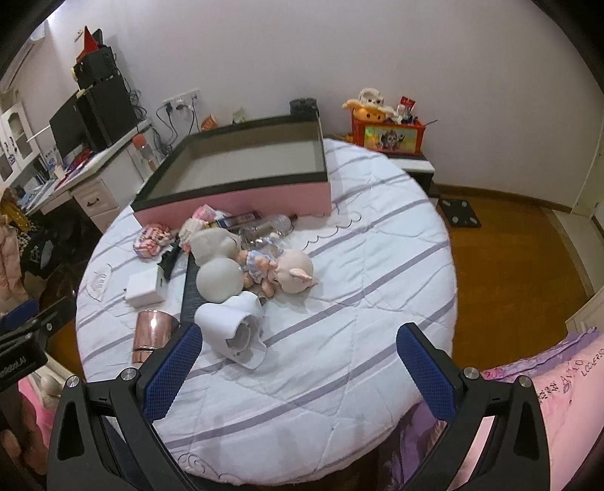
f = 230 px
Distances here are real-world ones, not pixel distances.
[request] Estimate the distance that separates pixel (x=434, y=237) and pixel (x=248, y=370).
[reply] 24.6 centimeters.
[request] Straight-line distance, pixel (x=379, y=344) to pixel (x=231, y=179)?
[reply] 32.7 centimeters.
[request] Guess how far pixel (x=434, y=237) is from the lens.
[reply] 24.3 centimeters.
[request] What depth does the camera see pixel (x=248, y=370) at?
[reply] 17.9 centimeters.
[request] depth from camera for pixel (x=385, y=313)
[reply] 19.7 centimeters.
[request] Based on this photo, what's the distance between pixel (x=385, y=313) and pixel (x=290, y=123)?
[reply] 38.5 centimeters.
